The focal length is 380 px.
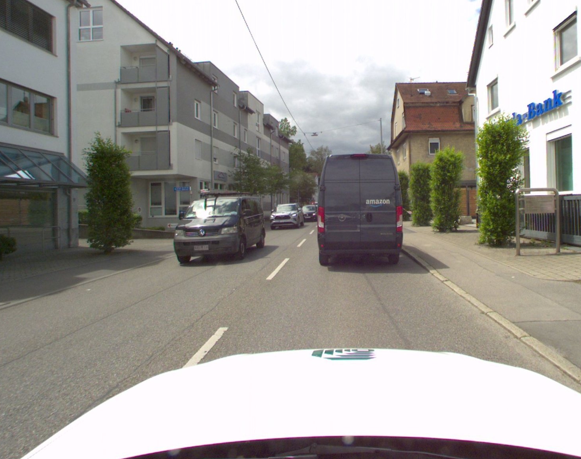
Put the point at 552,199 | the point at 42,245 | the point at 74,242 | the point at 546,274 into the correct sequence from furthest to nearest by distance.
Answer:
1. the point at 74,242
2. the point at 42,245
3. the point at 552,199
4. the point at 546,274

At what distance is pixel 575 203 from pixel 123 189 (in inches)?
572

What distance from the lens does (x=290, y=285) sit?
24.3ft

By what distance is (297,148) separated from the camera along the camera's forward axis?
79185 millimetres

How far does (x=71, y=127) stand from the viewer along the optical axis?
17102 millimetres

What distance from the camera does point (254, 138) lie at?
41.3 meters

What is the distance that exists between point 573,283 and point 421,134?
30.6m

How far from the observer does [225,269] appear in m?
9.89

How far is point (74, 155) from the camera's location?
57.0 feet

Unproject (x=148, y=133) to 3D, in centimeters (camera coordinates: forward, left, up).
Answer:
(2661, 927, 641)

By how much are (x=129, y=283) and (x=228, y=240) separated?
291 centimetres

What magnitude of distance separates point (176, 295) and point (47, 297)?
254cm

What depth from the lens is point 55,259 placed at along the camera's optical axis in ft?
43.8

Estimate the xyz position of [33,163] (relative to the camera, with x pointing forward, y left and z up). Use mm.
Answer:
(17063, 10351, 2746)

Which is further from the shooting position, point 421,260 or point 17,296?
point 421,260

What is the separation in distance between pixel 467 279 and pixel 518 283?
2.97 feet

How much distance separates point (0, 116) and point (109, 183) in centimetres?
445

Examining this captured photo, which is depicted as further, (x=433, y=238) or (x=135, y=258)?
(x=433, y=238)

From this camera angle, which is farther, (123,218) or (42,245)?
(42,245)

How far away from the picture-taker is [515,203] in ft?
35.7

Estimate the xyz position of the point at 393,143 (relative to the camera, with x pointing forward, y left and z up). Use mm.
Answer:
(39795, -11331, 9185)

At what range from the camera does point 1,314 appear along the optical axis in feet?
22.4

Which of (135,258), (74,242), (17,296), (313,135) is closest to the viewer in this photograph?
(17,296)
